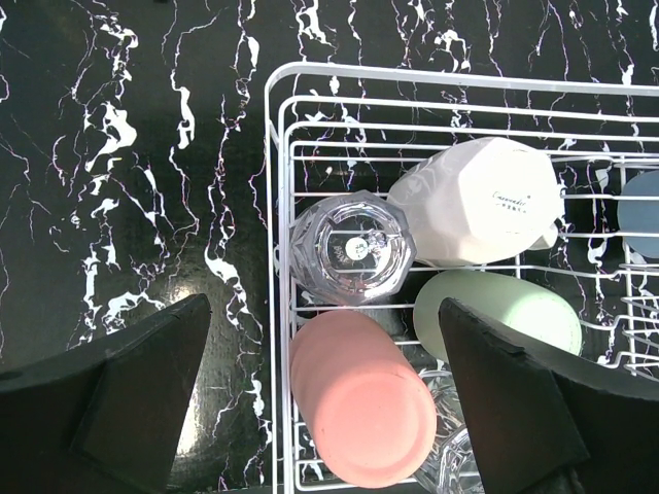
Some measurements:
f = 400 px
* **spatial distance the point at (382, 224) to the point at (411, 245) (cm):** 2.1
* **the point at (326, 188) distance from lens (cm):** 34.2
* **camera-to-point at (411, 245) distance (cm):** 23.7
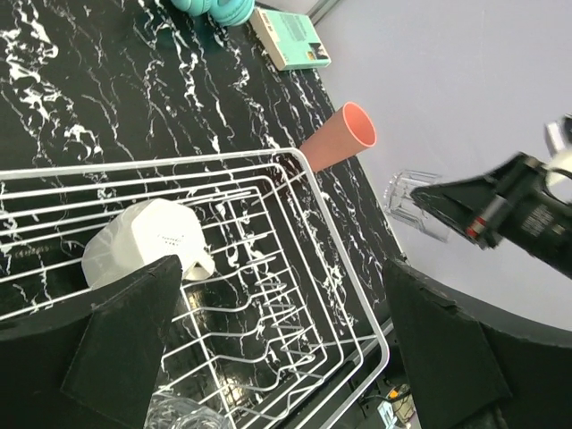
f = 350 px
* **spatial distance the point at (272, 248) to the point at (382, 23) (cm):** 60.3
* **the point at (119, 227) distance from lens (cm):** 27.4
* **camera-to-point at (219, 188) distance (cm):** 51.0
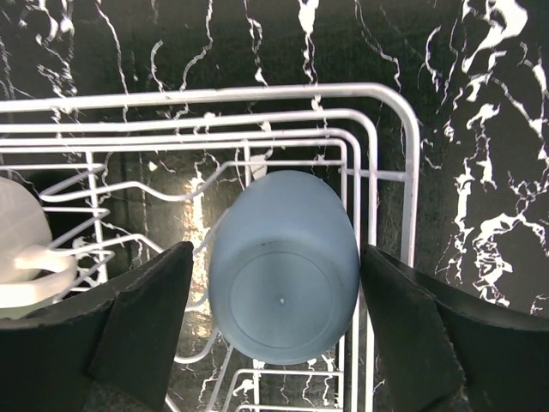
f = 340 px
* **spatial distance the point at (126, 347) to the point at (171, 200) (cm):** 17.5
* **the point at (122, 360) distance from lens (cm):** 8.5
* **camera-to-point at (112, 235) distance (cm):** 26.1
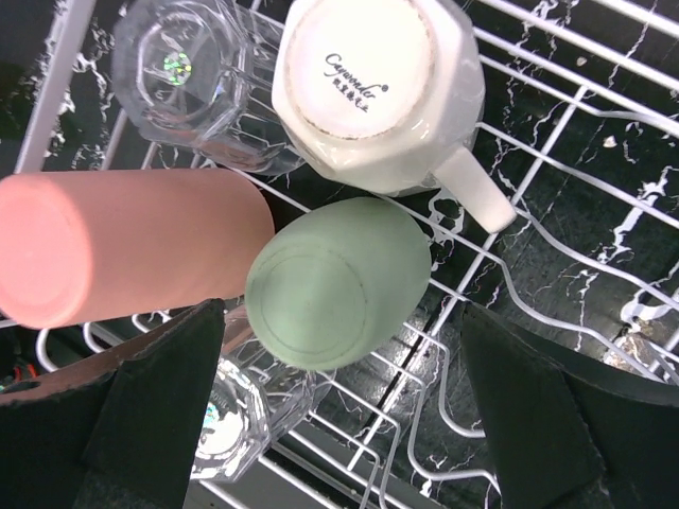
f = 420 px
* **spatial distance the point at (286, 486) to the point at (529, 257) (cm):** 23.8
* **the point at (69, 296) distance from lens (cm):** 15.2
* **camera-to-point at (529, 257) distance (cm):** 25.2
